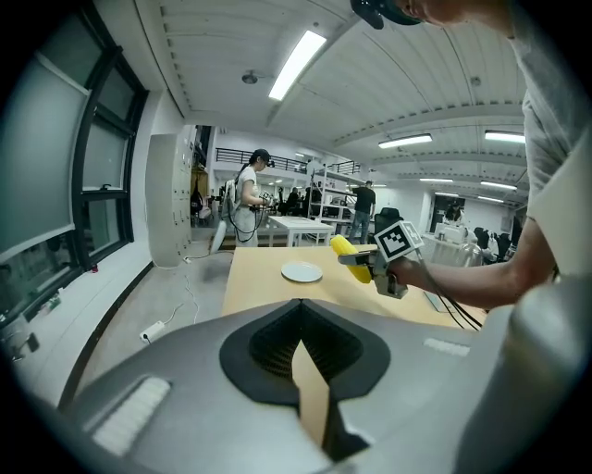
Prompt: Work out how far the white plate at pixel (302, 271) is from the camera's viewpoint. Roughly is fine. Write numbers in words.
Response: fifty centimetres

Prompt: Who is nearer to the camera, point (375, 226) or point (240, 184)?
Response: point (240, 184)

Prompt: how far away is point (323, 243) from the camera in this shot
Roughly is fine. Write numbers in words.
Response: three hundred fifty-six centimetres

